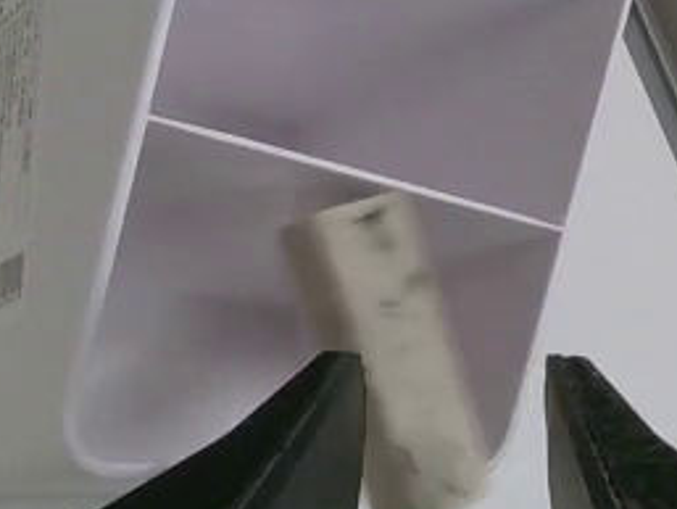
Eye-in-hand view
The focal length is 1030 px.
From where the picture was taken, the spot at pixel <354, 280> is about 17 cm away.
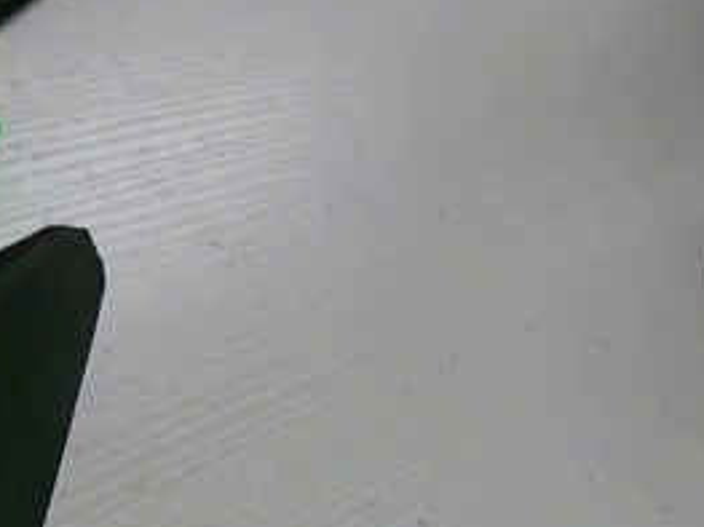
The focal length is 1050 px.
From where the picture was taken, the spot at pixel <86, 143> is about 33 cm away.
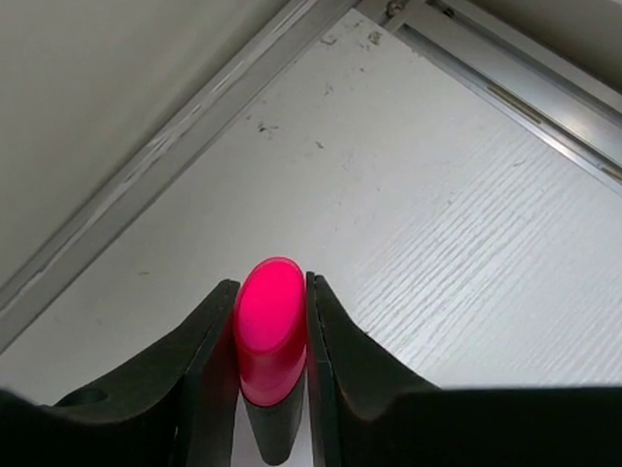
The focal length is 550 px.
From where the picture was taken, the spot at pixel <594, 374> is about 30 cm away.
